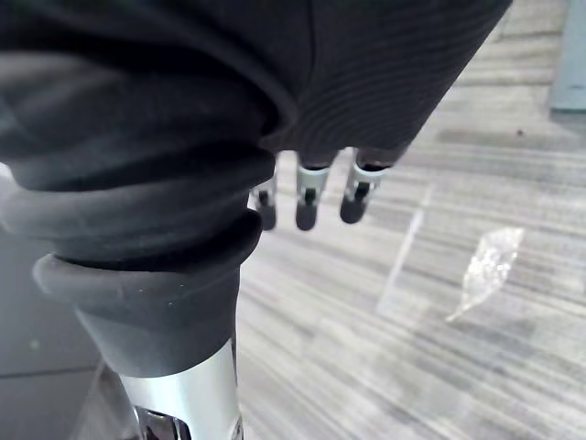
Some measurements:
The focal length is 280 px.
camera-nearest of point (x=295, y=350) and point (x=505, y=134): Point (x=505, y=134)
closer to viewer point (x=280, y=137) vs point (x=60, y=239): Point (x=60, y=239)
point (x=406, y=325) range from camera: 59.4 cm
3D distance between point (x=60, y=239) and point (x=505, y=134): 67.7 cm
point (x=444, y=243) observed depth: 56.2 cm
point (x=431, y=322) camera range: 56.4 cm
